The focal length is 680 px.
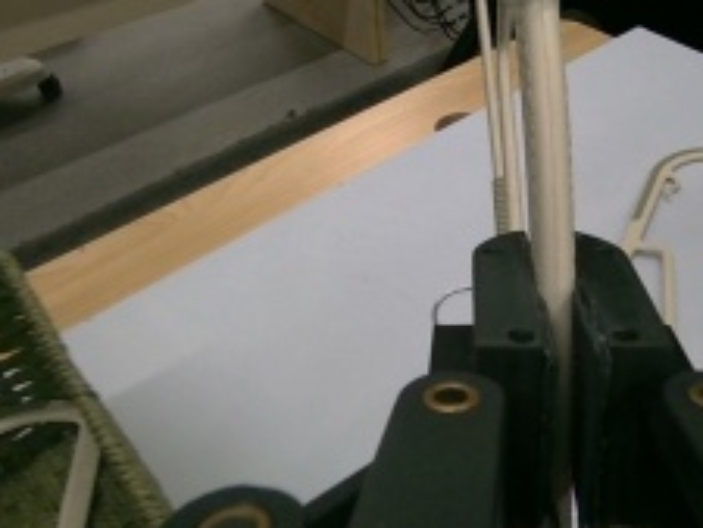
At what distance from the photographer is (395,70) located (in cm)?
182.4

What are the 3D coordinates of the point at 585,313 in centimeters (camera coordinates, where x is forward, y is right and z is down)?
(8.3, 3.0, 0.6)

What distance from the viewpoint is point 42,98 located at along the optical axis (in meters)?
1.883

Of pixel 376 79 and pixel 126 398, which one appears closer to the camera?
pixel 126 398

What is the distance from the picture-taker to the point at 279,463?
378mm

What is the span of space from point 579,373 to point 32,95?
204.6cm

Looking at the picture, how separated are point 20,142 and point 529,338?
186.6 centimetres

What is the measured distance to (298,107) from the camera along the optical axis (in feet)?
5.702

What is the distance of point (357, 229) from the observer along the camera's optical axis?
50.3cm

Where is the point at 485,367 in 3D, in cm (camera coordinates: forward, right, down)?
(7.8, 1.6, 1.2)

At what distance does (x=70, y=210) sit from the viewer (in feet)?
5.047

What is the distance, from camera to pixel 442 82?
673 millimetres

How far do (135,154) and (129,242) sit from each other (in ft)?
3.877

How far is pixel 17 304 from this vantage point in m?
0.356

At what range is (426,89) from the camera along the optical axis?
0.666 m

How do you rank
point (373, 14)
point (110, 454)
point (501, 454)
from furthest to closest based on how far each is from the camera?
point (373, 14) → point (110, 454) → point (501, 454)

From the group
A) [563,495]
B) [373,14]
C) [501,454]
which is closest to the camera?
[501,454]

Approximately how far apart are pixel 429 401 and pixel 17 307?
0.330 m

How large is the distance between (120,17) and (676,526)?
154.2 cm

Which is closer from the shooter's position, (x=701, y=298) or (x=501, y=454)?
(x=501, y=454)

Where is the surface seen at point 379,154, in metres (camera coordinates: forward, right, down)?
(0.598, 0.027, -0.096)

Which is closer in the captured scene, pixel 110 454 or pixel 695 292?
pixel 110 454

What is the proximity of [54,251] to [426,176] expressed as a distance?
1113 mm
